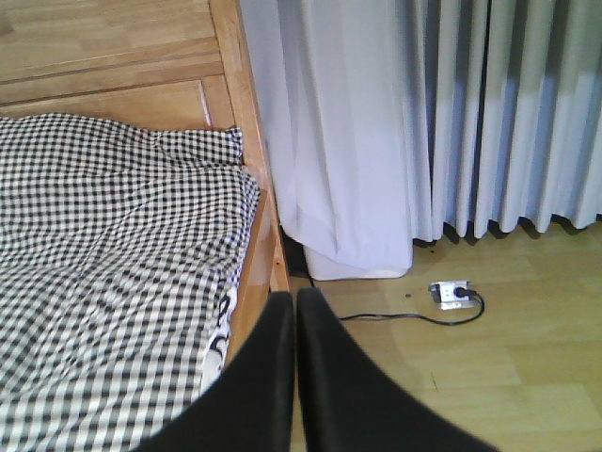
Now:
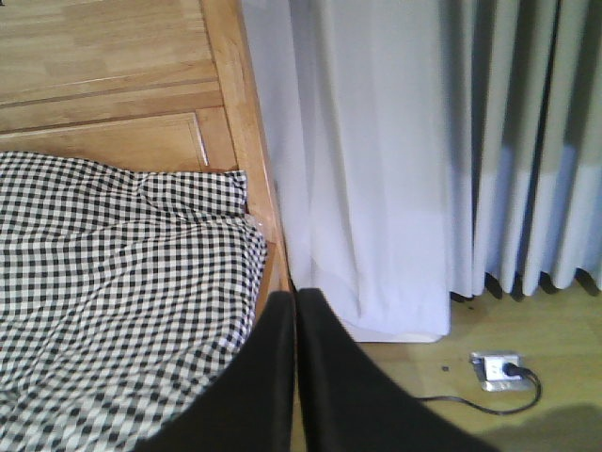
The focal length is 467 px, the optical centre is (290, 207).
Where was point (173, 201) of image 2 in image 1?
[183, 152]
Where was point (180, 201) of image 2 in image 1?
[189, 152]
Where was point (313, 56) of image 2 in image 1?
[295, 35]
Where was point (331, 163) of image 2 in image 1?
[311, 123]
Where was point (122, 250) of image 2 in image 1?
[146, 184]
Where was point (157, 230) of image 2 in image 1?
[172, 171]
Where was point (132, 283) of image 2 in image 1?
[155, 208]
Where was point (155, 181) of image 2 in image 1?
[169, 137]
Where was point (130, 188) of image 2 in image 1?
[148, 142]
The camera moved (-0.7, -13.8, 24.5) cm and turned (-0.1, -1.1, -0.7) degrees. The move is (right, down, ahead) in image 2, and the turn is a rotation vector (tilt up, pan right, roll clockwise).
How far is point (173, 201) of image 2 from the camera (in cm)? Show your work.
Same point in image 1: (183, 152)
Lens distortion: small
Without the rotation = (183, 152) rotated by (0.1, 1.1, 0.7) degrees = (193, 150)
Shift in y = 150 - 201 = -51 px
Pixels from centre = 150 - 207 = -57 px
Depth = (focal length * move down - pixels from centre * move ahead) / shift = (467 * (-13.8) - (-57) * 24.5) / (-51) = (-6444.6 - (-1396.5)) / (-51) = -5048.1 / (-51) = 99.0 cm
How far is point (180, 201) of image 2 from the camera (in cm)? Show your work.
Same point in image 1: (189, 152)
Lens distortion: small
Without the rotation = (189, 152) rotated by (0.1, 1.1, 0.7) degrees = (199, 150)
Shift in y = 150 - 201 = -51 px
Pixels from centre = 150 - 207 = -57 px
Depth = (focal length * move down - pixels from centre * move ahead) / shift = (467 * (-13.8) - (-57) * 24.5) / (-51) = (-6444.6 - (-1396.5)) / (-51) = -5048.1 / (-51) = 99.0 cm
